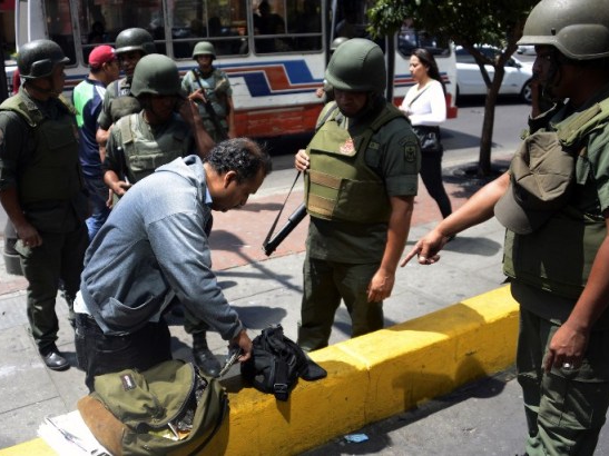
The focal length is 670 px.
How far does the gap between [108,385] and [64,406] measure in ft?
4.62

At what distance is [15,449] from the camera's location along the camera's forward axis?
96.3 inches

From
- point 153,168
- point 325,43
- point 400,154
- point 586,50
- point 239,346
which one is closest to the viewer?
point 586,50

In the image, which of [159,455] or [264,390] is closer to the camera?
[159,455]

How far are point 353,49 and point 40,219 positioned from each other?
2.08 metres

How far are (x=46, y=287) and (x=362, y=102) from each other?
220 cm

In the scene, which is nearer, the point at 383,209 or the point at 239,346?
the point at 239,346

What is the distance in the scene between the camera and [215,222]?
7.08 metres

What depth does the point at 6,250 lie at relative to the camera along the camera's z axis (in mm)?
5547

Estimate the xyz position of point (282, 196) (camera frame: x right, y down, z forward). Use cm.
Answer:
(-27, -39, 811)

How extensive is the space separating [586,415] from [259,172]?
143cm

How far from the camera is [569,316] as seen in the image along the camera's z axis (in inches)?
85.5

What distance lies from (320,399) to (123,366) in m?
0.89

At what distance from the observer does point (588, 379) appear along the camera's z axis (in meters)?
2.23

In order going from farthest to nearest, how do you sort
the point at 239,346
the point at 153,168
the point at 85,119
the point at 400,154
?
the point at 85,119, the point at 153,168, the point at 400,154, the point at 239,346

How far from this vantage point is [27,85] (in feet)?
12.5

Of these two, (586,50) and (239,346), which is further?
(239,346)

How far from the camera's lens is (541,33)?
7.13 feet

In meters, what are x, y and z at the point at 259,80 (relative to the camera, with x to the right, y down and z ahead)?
(-0.67, -2.22, 10.02)

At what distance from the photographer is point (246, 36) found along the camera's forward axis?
9.86 meters

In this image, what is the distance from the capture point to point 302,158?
347 centimetres

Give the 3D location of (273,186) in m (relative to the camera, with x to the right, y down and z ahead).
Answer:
(-0.41, -0.55, 8.79)

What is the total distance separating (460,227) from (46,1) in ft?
25.9
